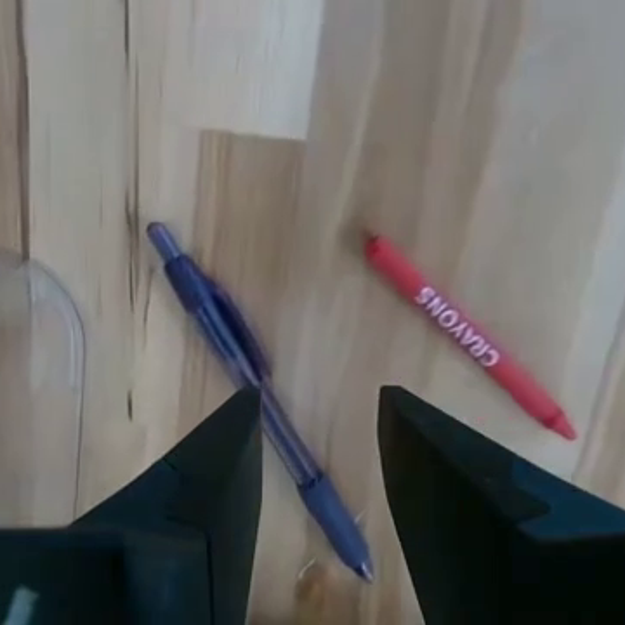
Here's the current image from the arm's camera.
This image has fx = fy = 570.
**If a divider were set up midway between the red crayon at [467, 334] and the blue pen at [287, 441], which compartment would the red crayon at [467, 334] end up in, from the camera's view: left or right?**
right

**Spin the picture a full turn in its own plane. Which side of the red crayon at [467, 334] is the blue pen at [287, 441] on then, left or right?**
left

**If you spun the picture half a turn, which of the blue pen at [287, 441] or the red crayon at [467, 334] would sit higher in the frame?**
the blue pen

